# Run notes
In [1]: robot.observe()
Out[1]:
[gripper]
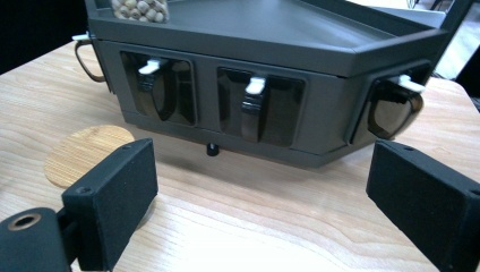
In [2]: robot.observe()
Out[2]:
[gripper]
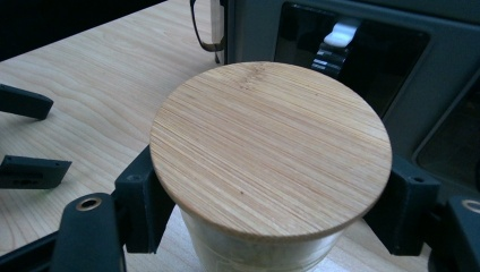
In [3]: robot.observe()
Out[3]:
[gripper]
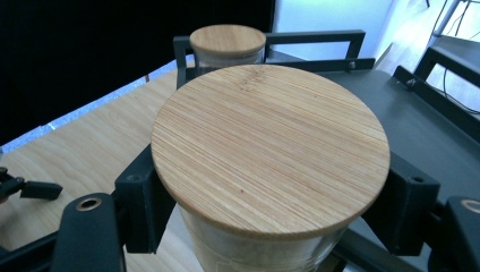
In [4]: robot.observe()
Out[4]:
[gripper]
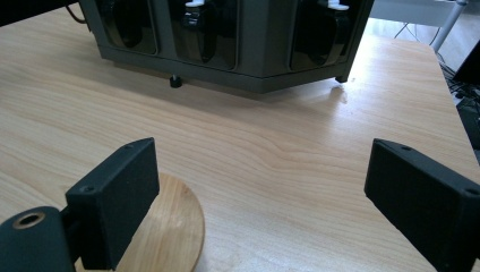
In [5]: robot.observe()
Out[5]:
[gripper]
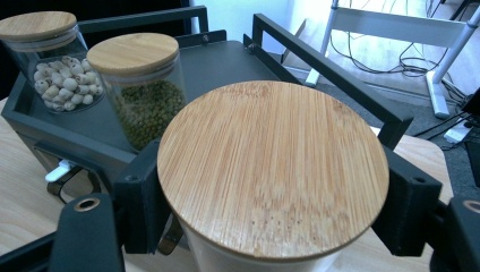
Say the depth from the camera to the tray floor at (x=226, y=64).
About 0.349 m
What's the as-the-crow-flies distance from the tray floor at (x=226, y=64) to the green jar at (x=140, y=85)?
About 0.192 m
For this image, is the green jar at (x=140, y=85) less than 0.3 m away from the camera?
Yep
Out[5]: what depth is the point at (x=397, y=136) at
About 0.187 m
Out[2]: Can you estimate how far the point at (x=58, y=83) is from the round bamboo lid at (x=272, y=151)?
About 0.330 m
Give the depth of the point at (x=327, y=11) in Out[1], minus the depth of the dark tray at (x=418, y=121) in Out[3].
0.070 m
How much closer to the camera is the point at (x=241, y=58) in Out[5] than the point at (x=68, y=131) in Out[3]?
0.077 m
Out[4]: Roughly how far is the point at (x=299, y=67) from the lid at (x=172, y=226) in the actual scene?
About 0.235 m
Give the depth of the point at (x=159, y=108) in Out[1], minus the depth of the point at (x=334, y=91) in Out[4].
-0.081 m
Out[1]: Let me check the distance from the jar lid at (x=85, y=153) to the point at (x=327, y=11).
About 0.341 m
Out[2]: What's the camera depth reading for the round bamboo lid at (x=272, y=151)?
About 0.055 m
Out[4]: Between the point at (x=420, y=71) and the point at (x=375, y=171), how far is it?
About 0.392 m
